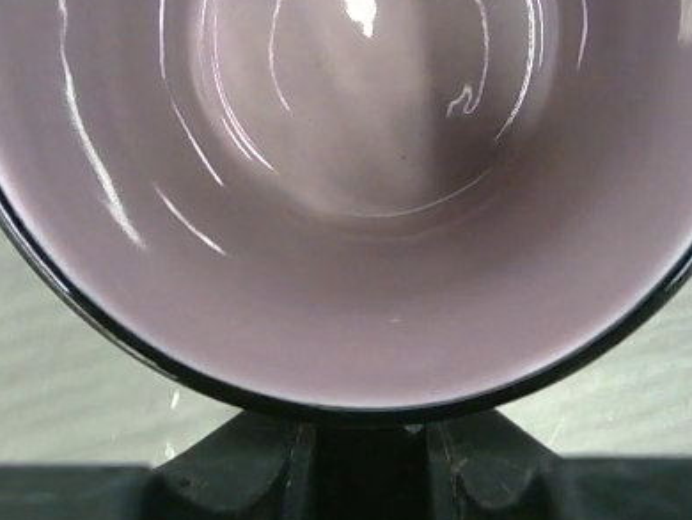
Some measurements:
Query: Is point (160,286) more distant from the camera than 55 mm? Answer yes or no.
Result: yes
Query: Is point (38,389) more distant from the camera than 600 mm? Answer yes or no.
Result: no
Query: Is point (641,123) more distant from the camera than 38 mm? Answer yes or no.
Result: yes
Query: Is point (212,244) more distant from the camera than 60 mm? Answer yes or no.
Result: yes
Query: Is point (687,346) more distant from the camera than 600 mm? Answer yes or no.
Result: no
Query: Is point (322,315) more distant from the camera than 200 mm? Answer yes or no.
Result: no
